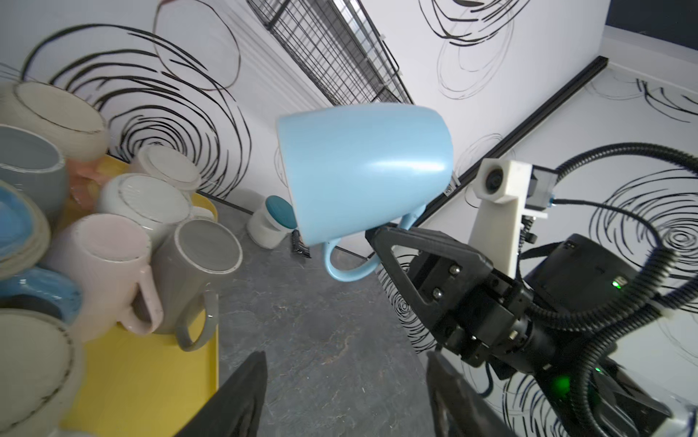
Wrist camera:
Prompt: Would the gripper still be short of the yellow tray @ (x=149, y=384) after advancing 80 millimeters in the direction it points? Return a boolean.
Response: True

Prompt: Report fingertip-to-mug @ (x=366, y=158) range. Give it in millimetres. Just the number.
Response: 96

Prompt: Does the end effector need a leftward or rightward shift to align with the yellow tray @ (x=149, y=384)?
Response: left

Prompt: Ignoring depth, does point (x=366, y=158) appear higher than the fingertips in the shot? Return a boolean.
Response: True

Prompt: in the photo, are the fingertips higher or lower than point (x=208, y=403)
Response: Higher

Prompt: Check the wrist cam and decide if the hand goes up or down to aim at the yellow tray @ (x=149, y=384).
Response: down

